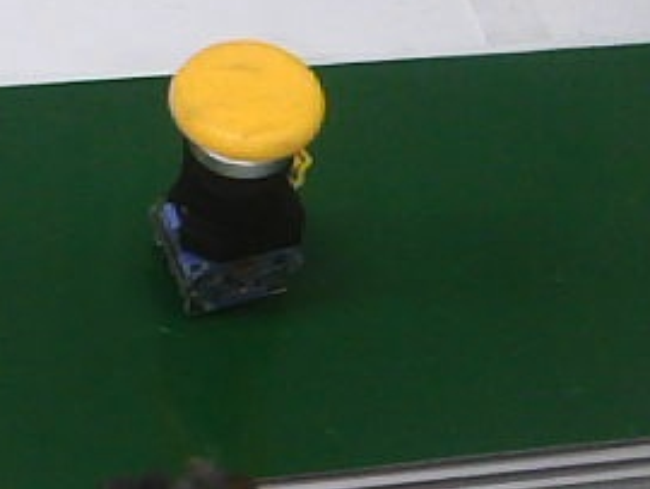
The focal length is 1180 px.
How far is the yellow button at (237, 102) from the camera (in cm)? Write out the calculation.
Actual span ≈ 3.7 cm
Endpoints: (169, 102), (323, 102)
Span in the image = 323 - 169 = 154 px
Depth = focal length × actual span / span in the image = 1180 × 3.7 / 154 = 28.4 cm
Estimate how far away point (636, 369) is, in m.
0.334
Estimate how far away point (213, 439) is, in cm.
31.3
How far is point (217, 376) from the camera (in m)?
0.324
